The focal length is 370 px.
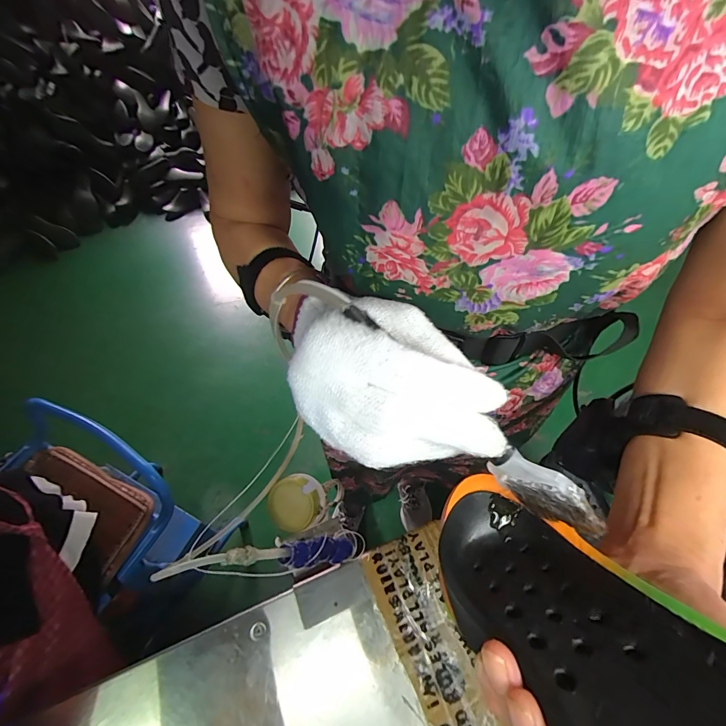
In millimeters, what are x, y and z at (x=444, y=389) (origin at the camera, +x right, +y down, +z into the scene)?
(39, 12, 175)

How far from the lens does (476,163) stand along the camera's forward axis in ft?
0.53

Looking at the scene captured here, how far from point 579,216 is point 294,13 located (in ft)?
0.48

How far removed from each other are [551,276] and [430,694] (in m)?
0.46

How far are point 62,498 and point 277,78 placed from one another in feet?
2.33

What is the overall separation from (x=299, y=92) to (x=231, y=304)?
163.0cm

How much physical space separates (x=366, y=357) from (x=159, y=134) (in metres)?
2.31

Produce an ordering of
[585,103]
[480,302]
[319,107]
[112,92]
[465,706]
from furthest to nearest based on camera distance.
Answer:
[112,92] > [465,706] > [480,302] > [319,107] > [585,103]

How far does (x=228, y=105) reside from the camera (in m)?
0.23

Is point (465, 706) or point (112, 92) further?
point (112, 92)

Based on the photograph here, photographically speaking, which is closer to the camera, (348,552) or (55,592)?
(348,552)

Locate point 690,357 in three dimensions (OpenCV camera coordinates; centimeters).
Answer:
(23.3, -0.4, 26.2)

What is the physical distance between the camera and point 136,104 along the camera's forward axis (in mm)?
1811

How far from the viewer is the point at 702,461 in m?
0.22

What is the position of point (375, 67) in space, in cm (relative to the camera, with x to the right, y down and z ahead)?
(0.5, -12.1, 15.1)

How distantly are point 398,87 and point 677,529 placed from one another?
0.26 meters

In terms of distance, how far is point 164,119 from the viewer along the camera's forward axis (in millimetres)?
1879

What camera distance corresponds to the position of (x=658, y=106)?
133 millimetres

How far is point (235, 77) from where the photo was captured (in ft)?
0.58

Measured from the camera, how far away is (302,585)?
45.2 centimetres

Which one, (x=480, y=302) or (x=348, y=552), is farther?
(x=348, y=552)

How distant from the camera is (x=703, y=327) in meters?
0.27

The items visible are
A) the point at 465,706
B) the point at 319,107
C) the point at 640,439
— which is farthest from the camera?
the point at 465,706
